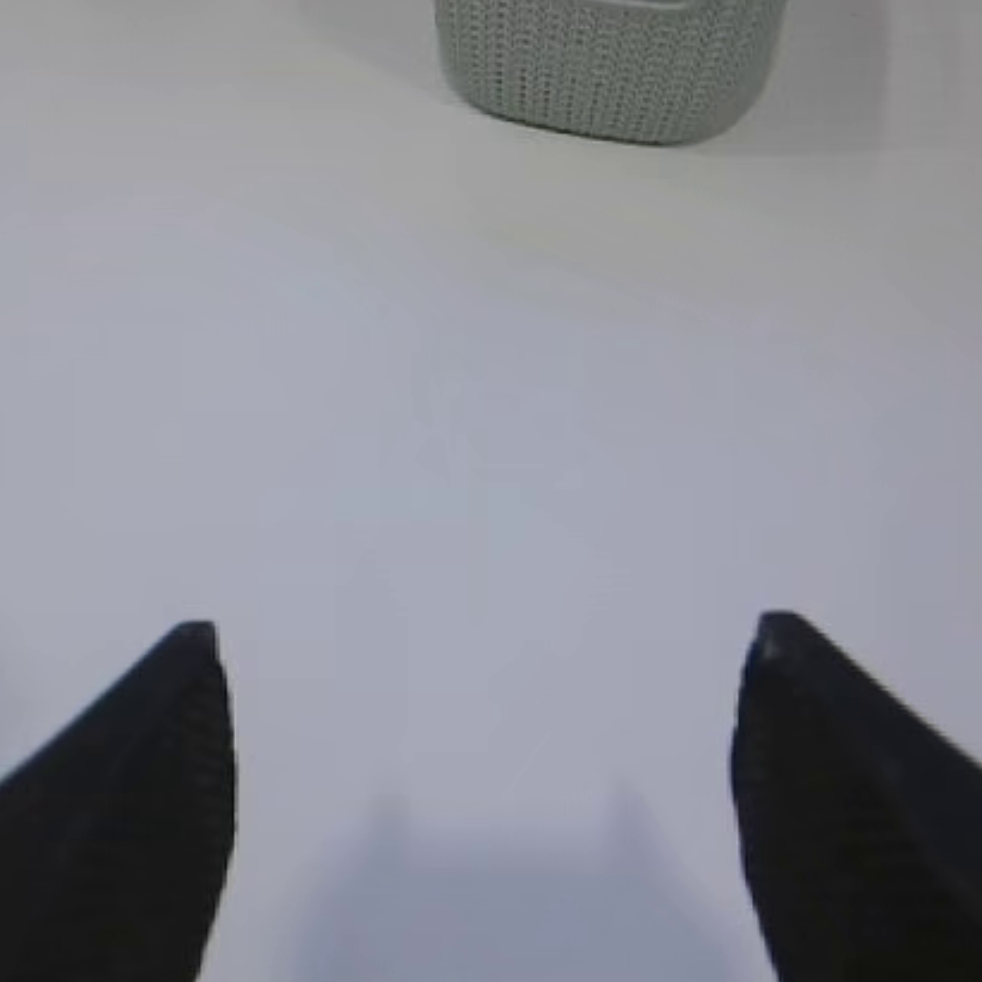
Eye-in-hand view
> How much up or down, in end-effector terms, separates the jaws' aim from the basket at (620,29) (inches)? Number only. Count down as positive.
-0.7
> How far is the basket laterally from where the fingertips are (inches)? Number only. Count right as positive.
+2.4
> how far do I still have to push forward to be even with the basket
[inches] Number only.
14.5
